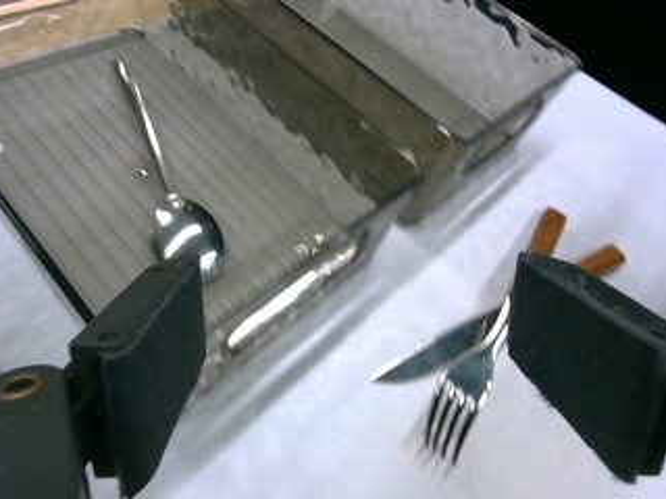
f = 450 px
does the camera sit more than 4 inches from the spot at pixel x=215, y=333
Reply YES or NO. YES
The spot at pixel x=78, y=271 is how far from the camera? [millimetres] 226 millimetres
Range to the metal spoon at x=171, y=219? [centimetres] 25.2 centimetres
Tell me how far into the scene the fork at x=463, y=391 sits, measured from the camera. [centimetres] 23.8 centimetres
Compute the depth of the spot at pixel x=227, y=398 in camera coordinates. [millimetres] 211 millimetres
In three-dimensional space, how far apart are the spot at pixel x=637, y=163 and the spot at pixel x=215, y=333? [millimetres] 397 millimetres
